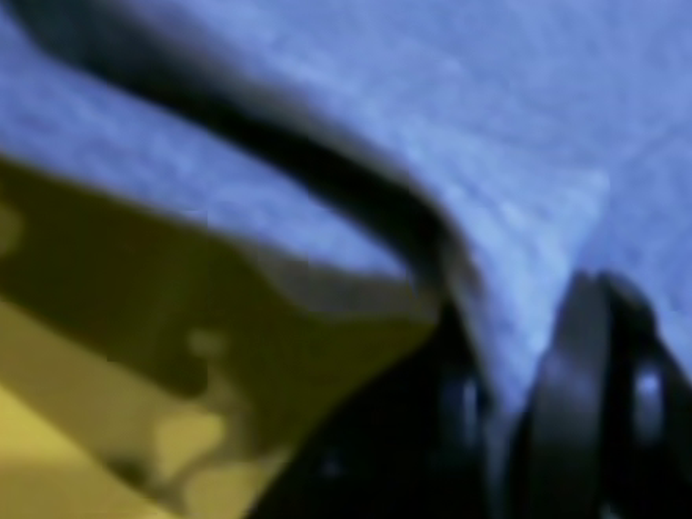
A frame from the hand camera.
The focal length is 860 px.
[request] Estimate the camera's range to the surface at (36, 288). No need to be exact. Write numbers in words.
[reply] twenty-three centimetres
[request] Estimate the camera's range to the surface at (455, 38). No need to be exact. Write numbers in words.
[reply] twenty-six centimetres
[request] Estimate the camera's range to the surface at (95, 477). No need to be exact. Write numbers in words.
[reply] twenty-one centimetres
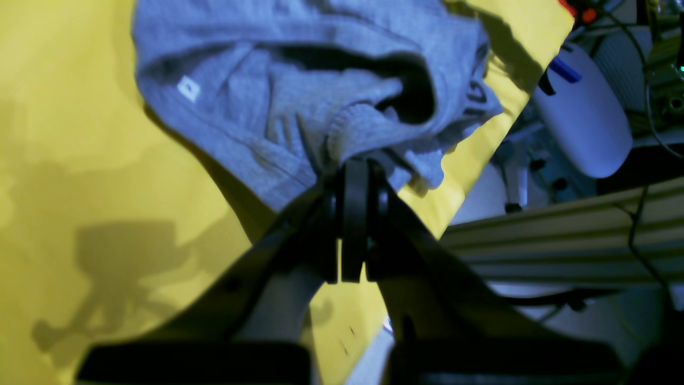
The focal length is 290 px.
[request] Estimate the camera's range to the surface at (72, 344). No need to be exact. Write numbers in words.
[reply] fifteen centimetres
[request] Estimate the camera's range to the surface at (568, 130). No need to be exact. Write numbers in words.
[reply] ninety-nine centimetres
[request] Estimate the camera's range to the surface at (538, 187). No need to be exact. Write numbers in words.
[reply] one hundred fifty-three centimetres
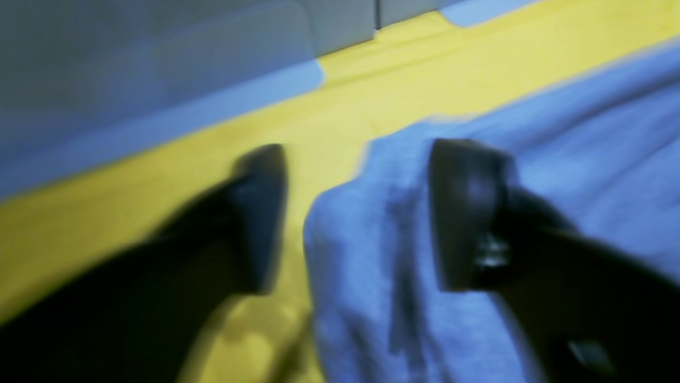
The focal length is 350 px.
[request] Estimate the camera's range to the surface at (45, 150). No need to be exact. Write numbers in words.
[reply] forty-five centimetres
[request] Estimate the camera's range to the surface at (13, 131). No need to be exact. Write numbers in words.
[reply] forty-two centimetres
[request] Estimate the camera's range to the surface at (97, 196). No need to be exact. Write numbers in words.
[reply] forty-one centimetres
